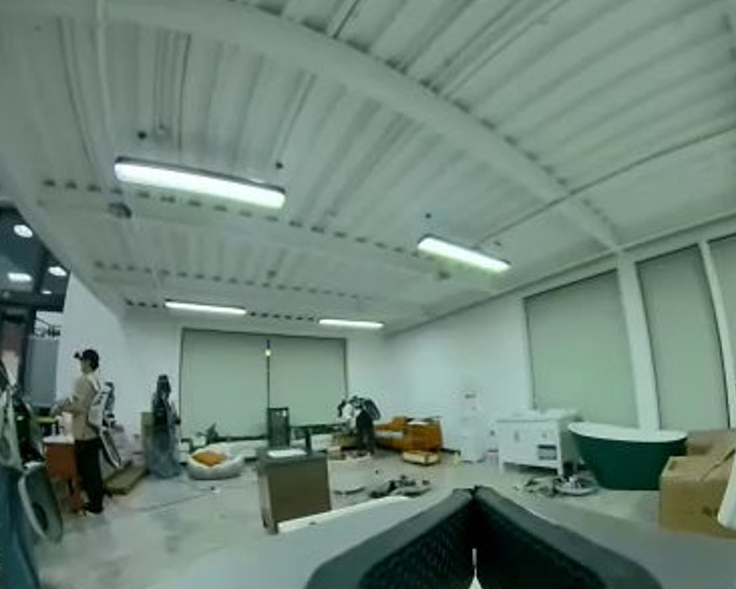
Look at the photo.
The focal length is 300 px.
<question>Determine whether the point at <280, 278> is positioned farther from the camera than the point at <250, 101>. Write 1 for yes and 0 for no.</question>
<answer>1</answer>
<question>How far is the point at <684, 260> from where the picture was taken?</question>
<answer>Approximately 2.18 m.</answer>
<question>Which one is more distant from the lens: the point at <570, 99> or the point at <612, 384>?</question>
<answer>The more distant is the point at <612, 384>.</answer>
